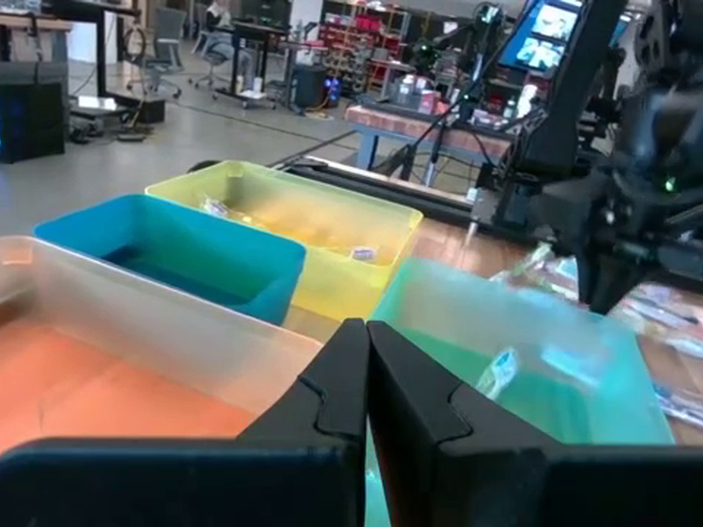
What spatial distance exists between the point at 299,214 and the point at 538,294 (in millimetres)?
349

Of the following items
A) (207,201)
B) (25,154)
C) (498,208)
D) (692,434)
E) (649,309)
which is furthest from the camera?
(25,154)

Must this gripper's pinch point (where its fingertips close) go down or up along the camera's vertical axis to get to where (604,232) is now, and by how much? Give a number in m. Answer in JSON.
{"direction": "up", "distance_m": 0.046}

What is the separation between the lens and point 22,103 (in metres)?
3.216

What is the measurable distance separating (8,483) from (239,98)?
5.952 meters

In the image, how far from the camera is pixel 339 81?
16.318 ft

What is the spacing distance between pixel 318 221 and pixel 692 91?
417mm

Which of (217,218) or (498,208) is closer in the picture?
(217,218)

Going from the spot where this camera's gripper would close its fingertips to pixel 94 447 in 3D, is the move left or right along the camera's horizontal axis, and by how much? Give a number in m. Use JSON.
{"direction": "left", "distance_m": 0.023}

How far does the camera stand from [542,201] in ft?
1.422

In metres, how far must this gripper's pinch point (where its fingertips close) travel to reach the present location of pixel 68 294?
0.314

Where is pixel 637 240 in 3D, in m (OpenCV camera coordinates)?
(0.225, -0.018, 0.387)

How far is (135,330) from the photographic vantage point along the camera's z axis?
13.05 inches

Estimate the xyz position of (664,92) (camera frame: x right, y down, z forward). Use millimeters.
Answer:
(233, -127, 368)

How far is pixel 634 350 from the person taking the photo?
0.367 metres

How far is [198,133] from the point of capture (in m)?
4.764

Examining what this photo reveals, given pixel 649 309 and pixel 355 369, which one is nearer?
pixel 355 369

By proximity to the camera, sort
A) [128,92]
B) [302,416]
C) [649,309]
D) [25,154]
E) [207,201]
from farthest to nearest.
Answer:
[128,92], [25,154], [649,309], [207,201], [302,416]

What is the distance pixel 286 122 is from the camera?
5135mm

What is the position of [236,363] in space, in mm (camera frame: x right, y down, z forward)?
(-78, 68, 316)

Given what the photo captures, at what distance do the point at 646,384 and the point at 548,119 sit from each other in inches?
16.64

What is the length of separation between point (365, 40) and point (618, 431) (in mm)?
4991

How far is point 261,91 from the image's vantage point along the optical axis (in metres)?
5.345

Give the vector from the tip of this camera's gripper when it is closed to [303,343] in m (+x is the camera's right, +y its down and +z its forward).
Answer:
(-0.033, 0.030, 0.185)

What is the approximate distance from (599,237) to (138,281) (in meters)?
0.363

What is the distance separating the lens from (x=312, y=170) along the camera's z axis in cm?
85.9

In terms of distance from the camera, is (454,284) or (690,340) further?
(690,340)
